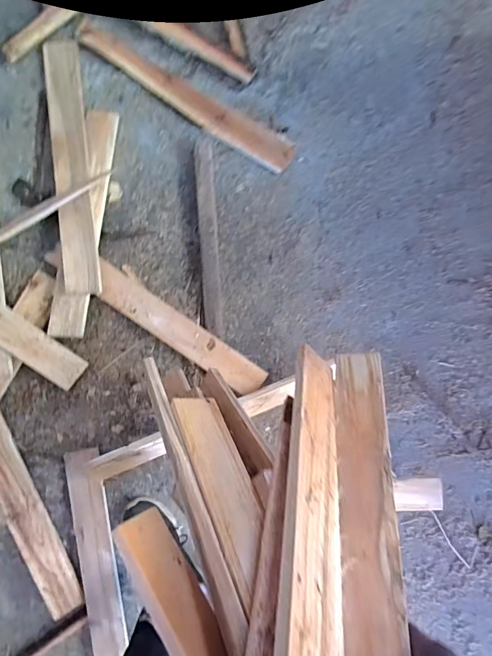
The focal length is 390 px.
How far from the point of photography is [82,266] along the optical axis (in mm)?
724

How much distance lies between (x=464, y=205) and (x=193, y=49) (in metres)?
0.650

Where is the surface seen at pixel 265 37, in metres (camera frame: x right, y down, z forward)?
(0.039, -0.590, 0.786)

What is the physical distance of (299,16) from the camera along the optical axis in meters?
0.792

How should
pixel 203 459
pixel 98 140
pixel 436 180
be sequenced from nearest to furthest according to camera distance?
pixel 203 459
pixel 98 140
pixel 436 180

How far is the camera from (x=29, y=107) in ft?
2.442

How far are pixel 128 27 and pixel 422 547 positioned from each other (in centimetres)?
124.9

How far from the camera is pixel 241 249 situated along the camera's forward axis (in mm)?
802

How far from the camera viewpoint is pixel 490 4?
82.7 cm

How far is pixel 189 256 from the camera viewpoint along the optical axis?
0.784 m

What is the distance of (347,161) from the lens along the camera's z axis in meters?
0.818

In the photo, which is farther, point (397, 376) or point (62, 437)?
point (397, 376)

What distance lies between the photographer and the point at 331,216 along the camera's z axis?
0.820 m

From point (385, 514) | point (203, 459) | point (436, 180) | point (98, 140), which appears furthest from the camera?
point (436, 180)

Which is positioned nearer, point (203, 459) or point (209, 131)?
point (203, 459)

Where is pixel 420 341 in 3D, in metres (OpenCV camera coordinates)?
(0.379, 0.029, 0.843)

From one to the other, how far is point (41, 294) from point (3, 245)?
0.116m

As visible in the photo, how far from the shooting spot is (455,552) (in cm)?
85.7

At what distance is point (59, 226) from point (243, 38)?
1.725 ft

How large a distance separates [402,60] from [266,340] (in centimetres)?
65.3

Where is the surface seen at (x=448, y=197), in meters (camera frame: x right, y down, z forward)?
(0.437, -0.283, 0.838)

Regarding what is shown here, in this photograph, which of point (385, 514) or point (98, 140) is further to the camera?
point (98, 140)

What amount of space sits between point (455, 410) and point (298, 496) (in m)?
0.640
